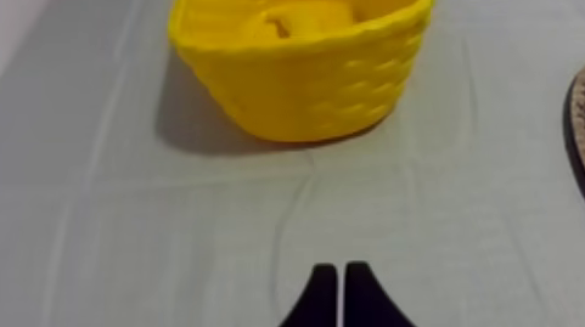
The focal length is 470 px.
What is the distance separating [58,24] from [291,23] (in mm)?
353

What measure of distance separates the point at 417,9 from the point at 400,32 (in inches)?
0.79

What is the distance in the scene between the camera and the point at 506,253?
0.966 ft

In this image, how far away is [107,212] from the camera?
366 millimetres

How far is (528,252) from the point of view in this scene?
11.48 inches

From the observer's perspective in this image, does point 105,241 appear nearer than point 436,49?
Yes

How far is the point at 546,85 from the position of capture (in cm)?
39.5

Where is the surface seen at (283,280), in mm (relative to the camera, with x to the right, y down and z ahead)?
(-6, 77, 307)

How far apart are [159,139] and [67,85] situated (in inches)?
6.86

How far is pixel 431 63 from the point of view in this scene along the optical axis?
0.432 metres

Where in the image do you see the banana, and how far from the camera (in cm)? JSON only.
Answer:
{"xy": [310, 18], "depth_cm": 48.1}

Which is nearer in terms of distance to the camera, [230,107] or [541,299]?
[541,299]

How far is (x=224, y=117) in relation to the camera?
41.7 cm

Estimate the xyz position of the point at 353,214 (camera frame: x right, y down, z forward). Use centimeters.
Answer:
(4.3, 3.6, 33.4)

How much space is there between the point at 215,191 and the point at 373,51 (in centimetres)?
16.0

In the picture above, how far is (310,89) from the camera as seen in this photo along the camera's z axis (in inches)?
12.55

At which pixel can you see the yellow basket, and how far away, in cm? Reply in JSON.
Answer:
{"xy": [326, 82], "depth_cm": 31.6}

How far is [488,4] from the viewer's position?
49.1 cm

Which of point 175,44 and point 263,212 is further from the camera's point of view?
point 263,212
